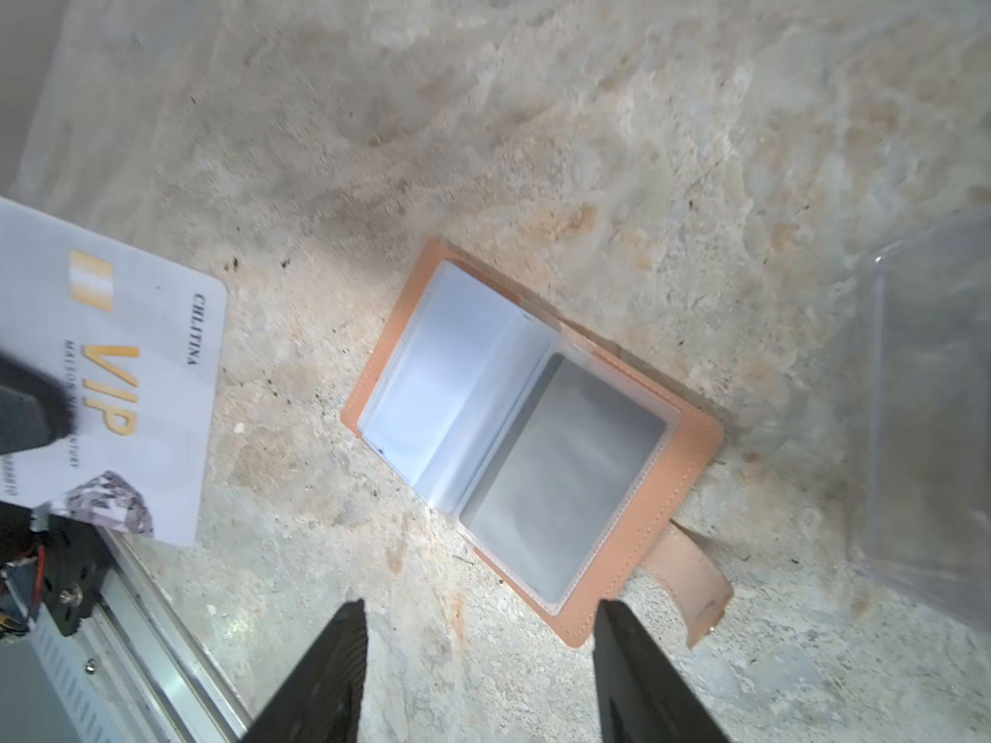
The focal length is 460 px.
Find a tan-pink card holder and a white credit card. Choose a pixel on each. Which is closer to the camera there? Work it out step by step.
Tan-pink card holder: pixel (691, 437), depth ≈ 18.3 cm
White credit card: pixel (91, 367), depth ≈ 12.4 cm
Depths: 12.4 < 18.3
Closer to the camera: white credit card
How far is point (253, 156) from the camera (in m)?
0.319
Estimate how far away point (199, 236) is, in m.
0.338
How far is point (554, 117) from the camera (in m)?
0.225
